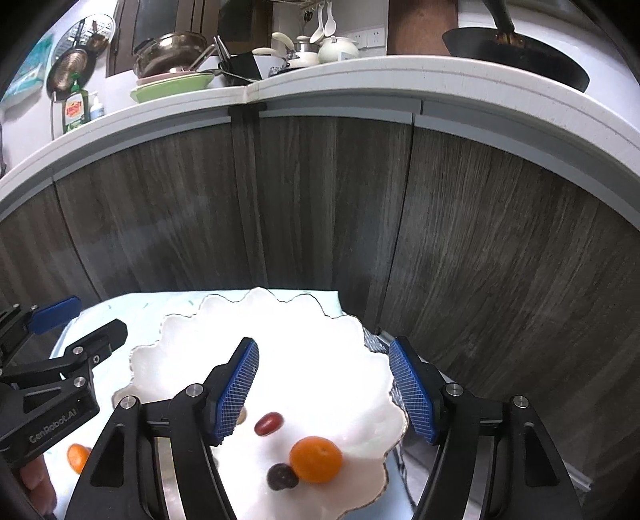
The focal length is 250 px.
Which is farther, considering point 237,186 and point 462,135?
point 237,186

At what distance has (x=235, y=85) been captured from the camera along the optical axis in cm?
69.5

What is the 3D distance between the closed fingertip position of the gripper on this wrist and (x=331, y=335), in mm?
143

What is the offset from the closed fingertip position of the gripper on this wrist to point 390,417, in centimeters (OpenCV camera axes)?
(5.6, 8.6, 5.2)

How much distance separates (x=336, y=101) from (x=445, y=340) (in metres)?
0.35

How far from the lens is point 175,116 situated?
0.33m

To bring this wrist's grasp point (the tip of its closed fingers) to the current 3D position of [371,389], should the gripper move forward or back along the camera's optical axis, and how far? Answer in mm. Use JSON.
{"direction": "forward", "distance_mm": 87}

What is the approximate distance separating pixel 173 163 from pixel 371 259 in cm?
41.7

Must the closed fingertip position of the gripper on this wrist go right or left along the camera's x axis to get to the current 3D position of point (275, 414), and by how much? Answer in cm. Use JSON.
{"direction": "left", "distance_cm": 4.9}

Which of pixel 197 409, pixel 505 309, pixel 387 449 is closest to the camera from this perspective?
pixel 197 409

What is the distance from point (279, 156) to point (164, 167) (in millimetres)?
233

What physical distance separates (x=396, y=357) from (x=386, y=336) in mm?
297

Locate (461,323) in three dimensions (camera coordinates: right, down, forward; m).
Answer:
(0.169, 0.060, 0.265)

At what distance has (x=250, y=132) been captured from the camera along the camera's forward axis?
45.8 centimetres

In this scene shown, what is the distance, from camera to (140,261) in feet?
1.40

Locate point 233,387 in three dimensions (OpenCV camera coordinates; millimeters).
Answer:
(-34, 42, 81)

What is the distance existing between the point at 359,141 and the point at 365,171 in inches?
1.59

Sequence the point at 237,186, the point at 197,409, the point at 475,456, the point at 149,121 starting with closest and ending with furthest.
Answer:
the point at 475,456, the point at 197,409, the point at 149,121, the point at 237,186

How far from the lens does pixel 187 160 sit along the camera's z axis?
0.40m

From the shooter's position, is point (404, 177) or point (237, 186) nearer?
point (404, 177)

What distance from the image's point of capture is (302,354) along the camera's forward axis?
0.921 feet

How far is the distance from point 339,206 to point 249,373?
0.980 ft

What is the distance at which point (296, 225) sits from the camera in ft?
1.54

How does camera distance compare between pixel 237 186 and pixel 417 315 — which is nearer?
pixel 417 315

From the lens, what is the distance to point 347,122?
10.84 inches

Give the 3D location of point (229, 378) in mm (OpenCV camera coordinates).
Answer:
(-35, 39, 82)

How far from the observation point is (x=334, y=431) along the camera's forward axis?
8.39 inches
